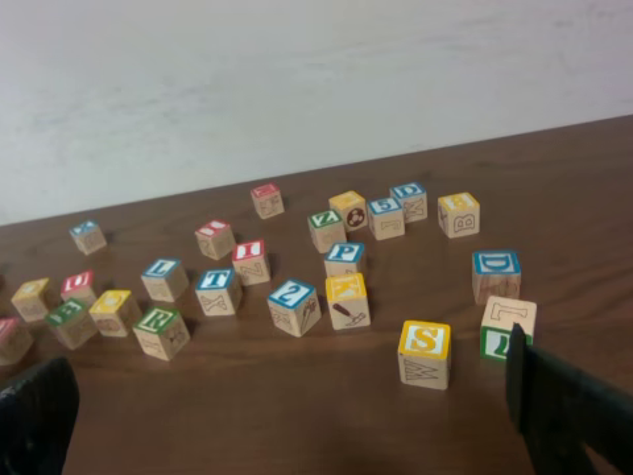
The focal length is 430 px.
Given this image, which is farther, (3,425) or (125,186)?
(125,186)

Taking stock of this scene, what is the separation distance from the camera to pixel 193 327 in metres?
0.374

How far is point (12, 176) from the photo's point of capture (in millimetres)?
621

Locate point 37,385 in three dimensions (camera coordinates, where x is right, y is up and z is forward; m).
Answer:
(-0.052, -0.028, 0.076)

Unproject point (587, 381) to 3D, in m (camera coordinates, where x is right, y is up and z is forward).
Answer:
(0.048, -0.026, 0.079)

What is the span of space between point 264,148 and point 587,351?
0.451 meters

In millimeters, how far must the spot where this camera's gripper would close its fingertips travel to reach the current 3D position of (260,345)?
257

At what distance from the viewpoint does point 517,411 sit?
3.81 inches

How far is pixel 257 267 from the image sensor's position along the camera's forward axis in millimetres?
403

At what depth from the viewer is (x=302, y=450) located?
0.263m

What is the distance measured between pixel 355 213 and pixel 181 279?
0.617 feet

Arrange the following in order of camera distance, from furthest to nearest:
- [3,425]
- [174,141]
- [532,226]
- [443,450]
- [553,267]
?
1. [174,141]
2. [532,226]
3. [553,267]
4. [443,450]
5. [3,425]

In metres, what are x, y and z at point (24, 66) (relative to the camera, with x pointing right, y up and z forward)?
(-0.392, 0.230, 0.542)

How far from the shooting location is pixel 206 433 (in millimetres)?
282

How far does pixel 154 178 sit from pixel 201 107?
13.4 centimetres

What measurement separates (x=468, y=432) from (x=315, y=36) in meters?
0.467

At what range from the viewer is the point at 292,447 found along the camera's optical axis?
265mm

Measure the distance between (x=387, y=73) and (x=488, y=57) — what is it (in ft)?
0.415

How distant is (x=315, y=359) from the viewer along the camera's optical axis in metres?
0.323

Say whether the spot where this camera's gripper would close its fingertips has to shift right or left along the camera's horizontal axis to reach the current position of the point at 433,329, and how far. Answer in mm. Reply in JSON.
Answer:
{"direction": "right", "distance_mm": 83}

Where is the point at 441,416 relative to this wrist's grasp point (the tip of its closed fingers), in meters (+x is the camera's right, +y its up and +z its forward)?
(0.083, -0.075, 0.174)

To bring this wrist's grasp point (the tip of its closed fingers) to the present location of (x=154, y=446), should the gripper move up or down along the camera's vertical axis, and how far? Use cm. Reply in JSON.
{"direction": "down", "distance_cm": 10.6}

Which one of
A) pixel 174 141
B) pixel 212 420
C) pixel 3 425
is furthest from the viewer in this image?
pixel 174 141

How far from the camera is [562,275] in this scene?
0.358 meters

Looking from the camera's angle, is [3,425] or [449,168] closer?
[3,425]

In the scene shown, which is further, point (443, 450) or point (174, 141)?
point (174, 141)

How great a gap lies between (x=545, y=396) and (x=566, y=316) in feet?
0.888
